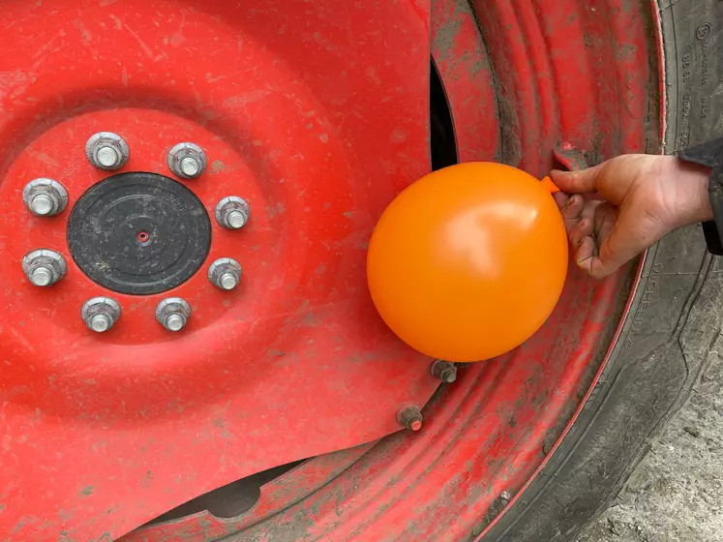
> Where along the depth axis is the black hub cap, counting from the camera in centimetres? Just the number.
79.5
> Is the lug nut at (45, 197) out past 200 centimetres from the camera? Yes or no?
no
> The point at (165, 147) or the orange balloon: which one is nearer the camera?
orange balloon
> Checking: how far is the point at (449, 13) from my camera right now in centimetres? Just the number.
81.7
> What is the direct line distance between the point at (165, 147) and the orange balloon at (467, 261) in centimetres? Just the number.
35.9
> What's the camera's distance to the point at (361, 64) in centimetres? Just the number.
79.5
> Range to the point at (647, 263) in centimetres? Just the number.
78.1
